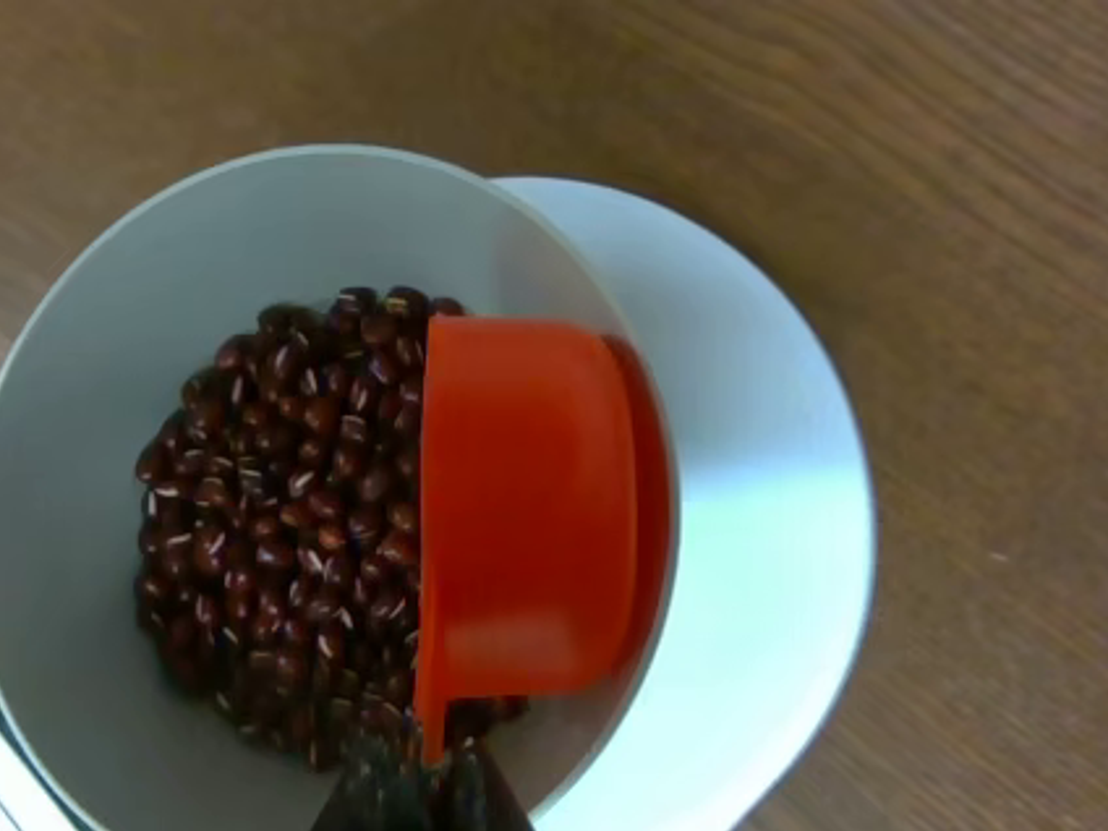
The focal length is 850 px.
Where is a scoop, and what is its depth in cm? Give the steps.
Position in the image: (544, 484)
Endpoints: (540, 693), (548, 322)
Apparent span = sqrt((548 - 540)**2 + (693 - 322)**2) = 371 px
Real span ~ 5.2 cm
Distance = focal length * real span / apparent span = 850 * 5.2 / 371 = 11.9 cm
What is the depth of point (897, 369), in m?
0.196
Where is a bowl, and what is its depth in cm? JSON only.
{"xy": [307, 220], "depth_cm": 15.6}
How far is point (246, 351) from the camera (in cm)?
17.2
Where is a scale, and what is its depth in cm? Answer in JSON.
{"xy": [772, 469], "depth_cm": 16.1}
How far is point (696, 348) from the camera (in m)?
0.169
